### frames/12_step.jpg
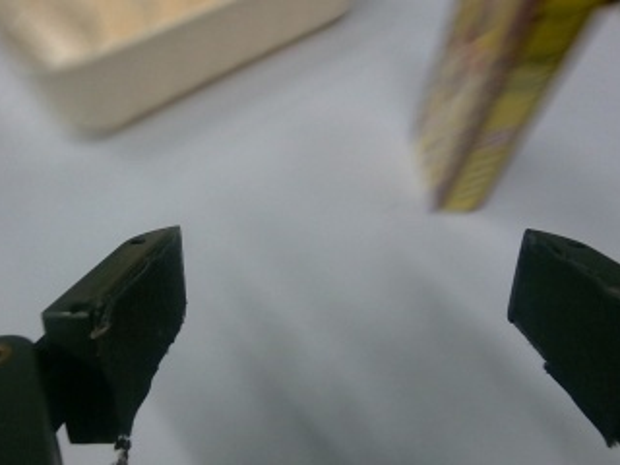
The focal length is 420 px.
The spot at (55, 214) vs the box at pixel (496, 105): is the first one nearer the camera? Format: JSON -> {"estimate": false}
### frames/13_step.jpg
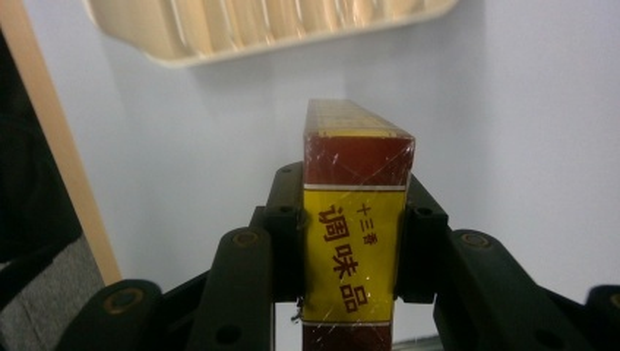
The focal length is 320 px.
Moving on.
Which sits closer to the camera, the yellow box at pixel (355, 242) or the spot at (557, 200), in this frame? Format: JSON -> {"estimate": "yellow box at pixel (355, 242)"}
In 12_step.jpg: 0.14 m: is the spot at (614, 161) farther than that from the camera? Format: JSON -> {"estimate": true}
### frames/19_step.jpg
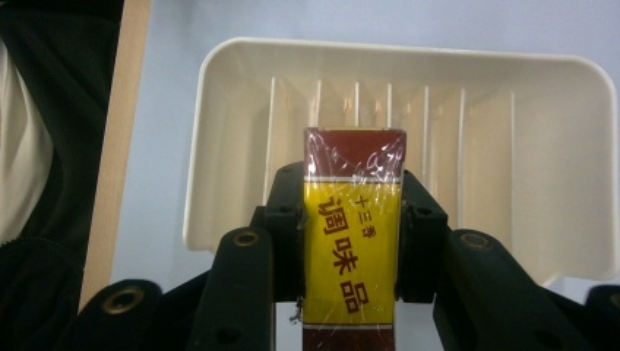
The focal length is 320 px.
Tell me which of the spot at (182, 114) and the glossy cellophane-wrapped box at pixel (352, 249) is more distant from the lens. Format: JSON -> {"estimate": "spot at (182, 114)"}
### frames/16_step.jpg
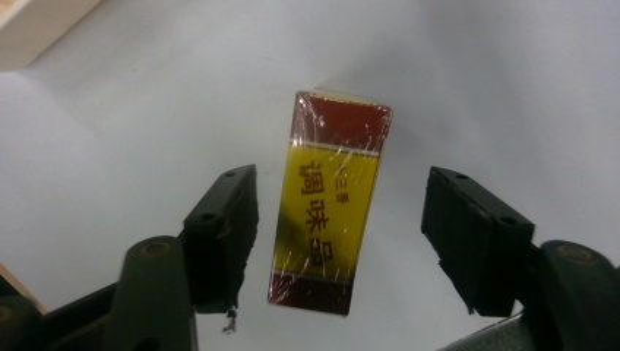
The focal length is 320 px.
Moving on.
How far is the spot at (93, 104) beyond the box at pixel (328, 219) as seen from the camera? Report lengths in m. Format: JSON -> {"estimate_m": 0.113}
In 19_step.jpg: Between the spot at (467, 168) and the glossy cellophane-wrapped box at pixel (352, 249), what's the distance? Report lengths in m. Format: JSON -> {"estimate_m": 0.205}
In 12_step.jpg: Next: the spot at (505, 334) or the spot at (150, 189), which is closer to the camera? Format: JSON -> {"estimate": "spot at (505, 334)"}
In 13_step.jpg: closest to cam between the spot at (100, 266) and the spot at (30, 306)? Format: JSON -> {"estimate": "spot at (100, 266)"}
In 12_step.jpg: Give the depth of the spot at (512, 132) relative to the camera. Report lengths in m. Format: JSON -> {"estimate_m": 0.167}
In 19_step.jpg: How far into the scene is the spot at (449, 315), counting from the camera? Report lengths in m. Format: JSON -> {"estimate_m": 0.070}
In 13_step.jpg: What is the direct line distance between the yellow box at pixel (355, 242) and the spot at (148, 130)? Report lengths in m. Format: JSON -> {"estimate_m": 0.255}
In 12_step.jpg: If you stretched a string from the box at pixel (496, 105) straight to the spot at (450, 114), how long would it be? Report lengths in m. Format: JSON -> {"estimate_m": 0.032}
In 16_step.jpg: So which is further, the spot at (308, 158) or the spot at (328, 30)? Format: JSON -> {"estimate": "spot at (328, 30)"}
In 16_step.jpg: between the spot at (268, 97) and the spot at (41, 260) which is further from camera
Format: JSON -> {"estimate": "spot at (41, 260)"}
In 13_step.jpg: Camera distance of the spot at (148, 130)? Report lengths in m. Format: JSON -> {"estimate_m": 0.277}
